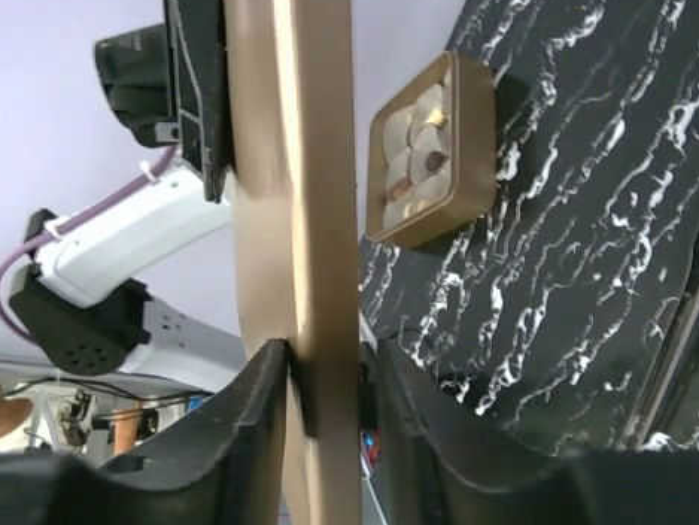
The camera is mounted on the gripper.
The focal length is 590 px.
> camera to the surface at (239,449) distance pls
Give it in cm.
8.5 cm or so.
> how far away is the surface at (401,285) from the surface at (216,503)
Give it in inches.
About 27.3 in apart.
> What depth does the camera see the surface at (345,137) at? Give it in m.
I'd say 0.119 m.
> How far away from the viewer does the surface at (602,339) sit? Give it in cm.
Approximately 46.9 cm.
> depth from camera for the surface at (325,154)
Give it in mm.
Around 118 mm.
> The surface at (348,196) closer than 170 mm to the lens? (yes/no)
yes
